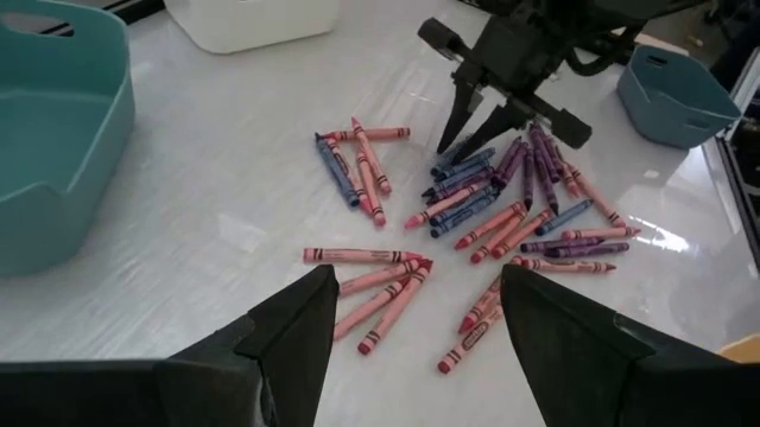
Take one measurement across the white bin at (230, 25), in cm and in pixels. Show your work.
True size ~ 18.5 cm
Opposite edges: (182, 26), (333, 26)
Size in the image = 333 - 182 = 151 px
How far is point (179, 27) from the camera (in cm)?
46.1
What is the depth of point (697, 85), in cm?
58.9
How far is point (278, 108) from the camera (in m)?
0.408
